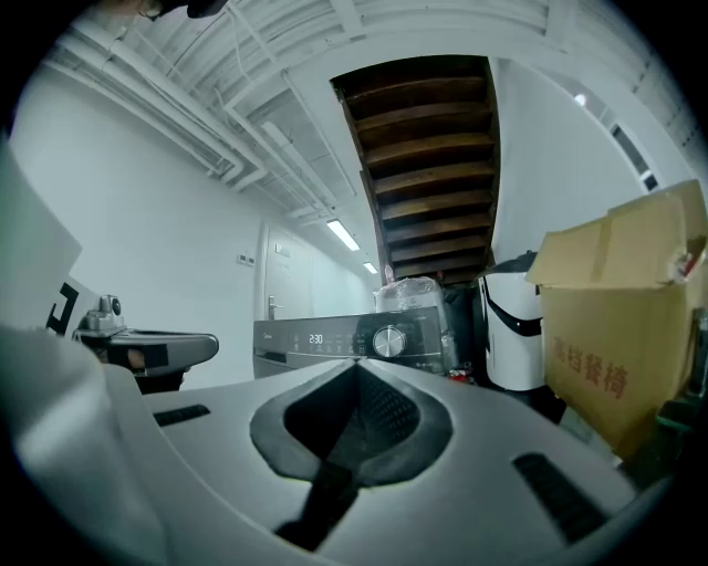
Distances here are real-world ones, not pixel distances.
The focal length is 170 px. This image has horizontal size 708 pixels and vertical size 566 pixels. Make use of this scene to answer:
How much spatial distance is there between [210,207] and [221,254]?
0.465m

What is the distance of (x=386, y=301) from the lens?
4.078ft

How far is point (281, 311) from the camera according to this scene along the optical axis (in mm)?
1930

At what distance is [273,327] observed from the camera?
469 millimetres

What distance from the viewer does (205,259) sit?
113.0 cm

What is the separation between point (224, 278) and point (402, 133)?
78.35 inches

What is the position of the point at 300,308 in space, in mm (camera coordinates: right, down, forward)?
(-774, 411, 2283)

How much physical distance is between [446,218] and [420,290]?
0.997 metres

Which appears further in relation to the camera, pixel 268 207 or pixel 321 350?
pixel 268 207

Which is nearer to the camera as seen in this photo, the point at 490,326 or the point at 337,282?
the point at 490,326

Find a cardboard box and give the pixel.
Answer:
[620, 333]

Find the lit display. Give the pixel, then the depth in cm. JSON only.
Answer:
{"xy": [318, 339], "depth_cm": 38.8}

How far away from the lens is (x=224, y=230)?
1.327 meters

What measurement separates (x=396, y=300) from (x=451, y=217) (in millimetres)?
1163

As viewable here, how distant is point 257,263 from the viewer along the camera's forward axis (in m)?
1.684

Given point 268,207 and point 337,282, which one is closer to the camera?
point 268,207

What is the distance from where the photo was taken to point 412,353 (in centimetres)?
30.0

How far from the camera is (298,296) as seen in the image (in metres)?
2.285

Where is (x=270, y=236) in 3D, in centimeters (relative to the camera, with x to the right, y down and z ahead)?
(-105.9, -55.2, 193.1)
